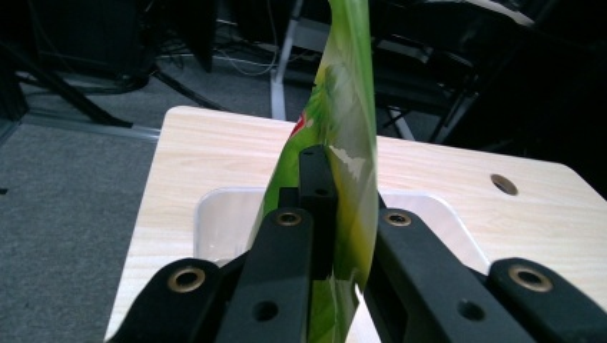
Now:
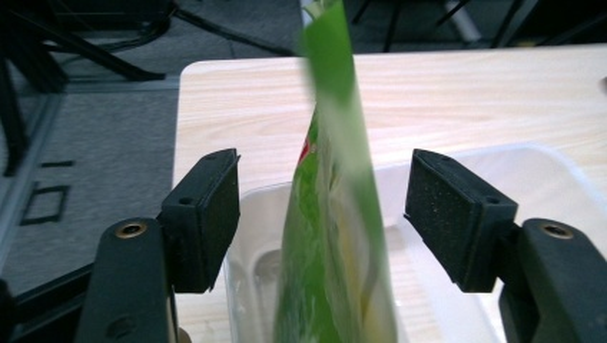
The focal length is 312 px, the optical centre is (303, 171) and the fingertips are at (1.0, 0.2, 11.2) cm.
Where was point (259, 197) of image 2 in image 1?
[227, 197]
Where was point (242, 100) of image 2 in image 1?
[216, 141]
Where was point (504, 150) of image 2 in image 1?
[413, 196]
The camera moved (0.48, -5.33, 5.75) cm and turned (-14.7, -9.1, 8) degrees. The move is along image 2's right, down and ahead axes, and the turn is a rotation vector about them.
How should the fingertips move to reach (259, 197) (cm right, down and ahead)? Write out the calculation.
In image 1: (227, 197)
Lens distortion: small
Without the rotation = (227, 197) rotated by (14.7, 9.1, -8) degrees = (276, 124)
Parallax in y = 124 − 197 = -73 px
Pixels from centre = 124 − 171 = -47 px
Depth = (focal length × move down − pixels from centre × move ahead) / parallax = (312 × (-5.33) − (-47) × 5.75) / (-73) = (-1662.96 − (-270.25)) / (-73) = -1392.71 / (-73) = 19.1 cm
Right of the camera = (x − centre x) × depth / focal length = (259 − 303) × 19.1 / 312 = -2.7 cm
Down from the camera = (y − centre y) × depth / focal length = (197 − 171) × 19.1 / 312 = 1.6 cm
From the fingertips = (right, down, depth) − fingertips = (-2.7, 1.6, 19.1) − (1.0, 0.2, 11.2) = (-3.7, 1.4, 7.9) cm
Would closing now pinch that exact spot? no
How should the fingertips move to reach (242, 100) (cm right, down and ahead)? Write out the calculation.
In image 1: (216, 141)
Lens distortion: small
Without the rotation = (216, 141) rotated by (14.7, 9.1, -8) degrees = (255, 68)
Parallax in y = 68 − 100 = -32 px
Pixels from centre = 68 − 171 = -103 px
Depth = (focal length × move down − pixels from centre × move ahead) / parallax = (312 × (-5.33) − (-103) × 5.75) / (-32) = (-1662.96 − (-592.25)) / (-32) = -1070.71 / (-32) = 33.5 cm
Right of the camera = (x − centre x) × depth / focal length = (242 − 303) × 33.5 / 312 = -6.5 cm
Down from the camera = (y − centre y) × depth / focal length = (100 − 171) × 33.5 / 312 = -7.6 cm
From the fingertips = (right, down, depth) − fingertips = (-6.5, -7.6, 33.5) − (1.0, 0.2, 11.2) = (-7.5, -7.8, 22.3) cm
Would closing now pinch that exact spot? no
